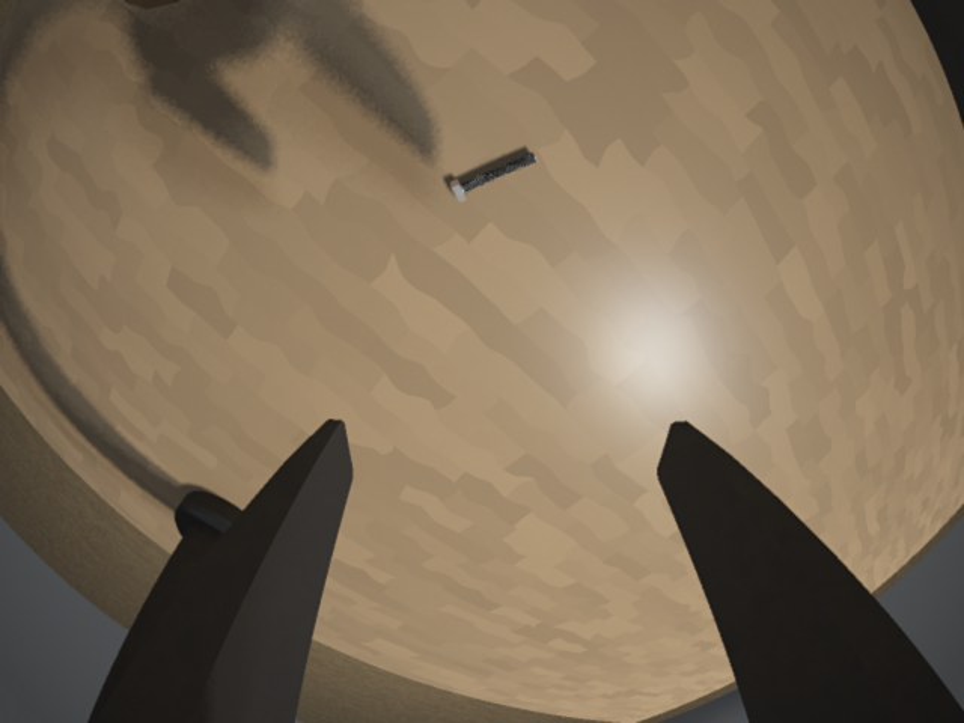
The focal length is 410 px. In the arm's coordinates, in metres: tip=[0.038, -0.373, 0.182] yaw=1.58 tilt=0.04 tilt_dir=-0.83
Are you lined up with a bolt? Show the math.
Bolt: at (490, 175)
Spot straight below the gripper: (497, 288)
Gap right in the image ~ -0.005 m
Gap up in the image ~ 0.057 m
Image right, in the arm's axes = (cos(yaw), sin(yaw)) = (cos(1.58), sin(1.58)) = (-0.009, 1.000)
Image up, in the arm's axes = (-sin(yaw), cos(yaw)) = (-1.000, -0.009)
Move = gap right * image right + gap up * image up = -0.005 * (-0.009, 1.000) + 0.057 * (-1.000, -0.009) = (-0.057, -0.006) m
New position = tip + move = (0.038, -0.373) + (-0.057, -0.006) = (-0.019, -0.379) m
Length of the move = sqrt((-0.057)**2 + (-0.006)**2) = 0.057 m
Lined up (within 0.02 m)? 0.057 >= 0.02, so no
